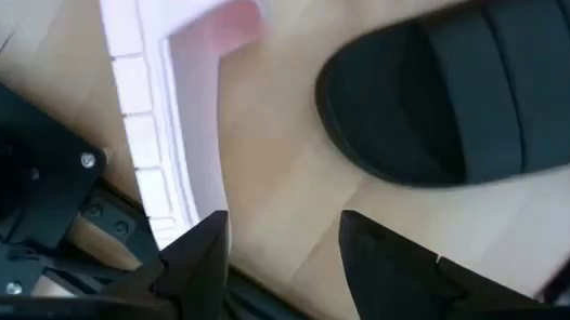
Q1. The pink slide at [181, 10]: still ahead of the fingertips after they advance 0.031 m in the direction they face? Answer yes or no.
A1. Yes.

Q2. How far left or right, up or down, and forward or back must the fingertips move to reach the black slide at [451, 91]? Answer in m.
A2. Go 0.092 m to the right, 0.030 m up and 0.076 m forward.

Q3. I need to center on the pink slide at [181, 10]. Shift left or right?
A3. My answer: left.

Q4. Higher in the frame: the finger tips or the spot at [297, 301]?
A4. The finger tips are higher in the frame.

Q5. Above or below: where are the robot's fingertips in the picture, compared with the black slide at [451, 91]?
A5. The robot's fingertips appear below the black slide at [451, 91] in the picture.

